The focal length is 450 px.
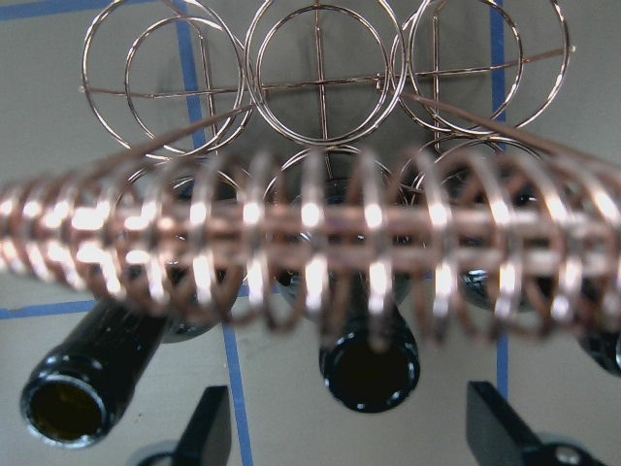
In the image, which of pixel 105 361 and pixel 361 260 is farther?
pixel 361 260

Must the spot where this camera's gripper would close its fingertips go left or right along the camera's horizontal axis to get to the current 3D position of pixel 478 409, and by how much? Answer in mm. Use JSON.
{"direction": "right", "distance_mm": 39}

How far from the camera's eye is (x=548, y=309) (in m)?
0.15

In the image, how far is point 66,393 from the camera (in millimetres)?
125

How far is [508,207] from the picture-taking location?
0.496 feet

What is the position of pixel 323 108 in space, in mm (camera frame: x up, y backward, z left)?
(94, -345, -6)

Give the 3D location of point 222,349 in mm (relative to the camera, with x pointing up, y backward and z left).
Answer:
(-104, -392, 82)

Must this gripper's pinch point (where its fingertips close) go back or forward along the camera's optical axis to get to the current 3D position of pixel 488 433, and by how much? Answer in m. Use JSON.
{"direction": "back", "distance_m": 0.030}

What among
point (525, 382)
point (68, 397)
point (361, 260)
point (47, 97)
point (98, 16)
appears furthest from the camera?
point (525, 382)

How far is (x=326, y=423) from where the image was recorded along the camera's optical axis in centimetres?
40.8

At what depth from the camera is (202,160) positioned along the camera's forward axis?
0.35m

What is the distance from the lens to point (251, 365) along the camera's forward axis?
0.40m

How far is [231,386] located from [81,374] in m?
0.30

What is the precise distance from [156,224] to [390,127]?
0.23 meters

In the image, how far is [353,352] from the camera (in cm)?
13.7

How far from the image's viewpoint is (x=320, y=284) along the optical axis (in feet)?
0.52

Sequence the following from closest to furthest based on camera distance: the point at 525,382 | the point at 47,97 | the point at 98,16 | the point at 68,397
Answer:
the point at 68,397 < the point at 98,16 < the point at 47,97 < the point at 525,382

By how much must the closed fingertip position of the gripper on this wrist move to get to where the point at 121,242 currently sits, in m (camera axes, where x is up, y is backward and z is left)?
(0.056, -0.001, 0.081)

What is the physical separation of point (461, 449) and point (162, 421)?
0.904 ft

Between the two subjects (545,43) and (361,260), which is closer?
(361,260)

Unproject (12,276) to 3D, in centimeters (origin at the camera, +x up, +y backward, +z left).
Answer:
(-3.9, -37.9, 25.8)

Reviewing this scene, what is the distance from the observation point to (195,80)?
0.34 meters

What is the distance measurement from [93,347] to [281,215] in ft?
0.23

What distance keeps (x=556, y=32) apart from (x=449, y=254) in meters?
0.28

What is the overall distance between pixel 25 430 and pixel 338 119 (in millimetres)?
399

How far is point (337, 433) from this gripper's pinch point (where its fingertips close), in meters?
0.28
